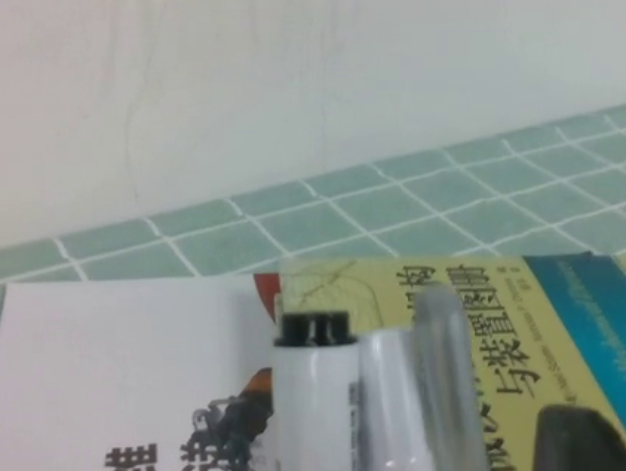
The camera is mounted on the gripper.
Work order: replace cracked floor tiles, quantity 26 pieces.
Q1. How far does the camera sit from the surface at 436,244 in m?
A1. 0.457m.

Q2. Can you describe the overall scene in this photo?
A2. Books with printed covers lie on a green tiled surface beside a plain pale wall. In the foreground, a white cylindrical object with a black top stands next to a shiny, translucent-looking piece, and a dark rounded shape shows at the lower right.

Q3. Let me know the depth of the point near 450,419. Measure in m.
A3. 0.167m.

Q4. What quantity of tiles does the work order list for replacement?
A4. 26 pieces

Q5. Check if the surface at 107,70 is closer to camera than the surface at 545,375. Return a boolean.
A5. False

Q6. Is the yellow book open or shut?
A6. It appears to be shut, with its cover facing up.

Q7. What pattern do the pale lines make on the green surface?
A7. They form a grid, like the grout lines between tiles.

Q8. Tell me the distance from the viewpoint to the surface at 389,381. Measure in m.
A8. 0.168m.

